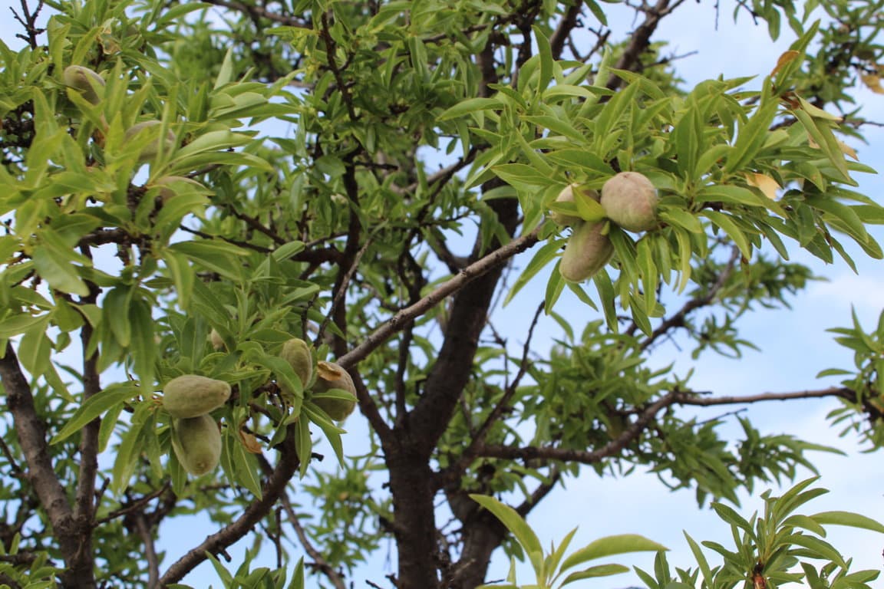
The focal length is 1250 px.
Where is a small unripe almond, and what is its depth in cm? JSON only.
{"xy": [193, 396], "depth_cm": 67.7}
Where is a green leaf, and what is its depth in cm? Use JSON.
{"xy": [611, 548], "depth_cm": 58.0}
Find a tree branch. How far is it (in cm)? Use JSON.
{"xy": [645, 421], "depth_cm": 118.6}
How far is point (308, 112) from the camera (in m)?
0.993
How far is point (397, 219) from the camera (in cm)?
108.4
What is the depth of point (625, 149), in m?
0.682
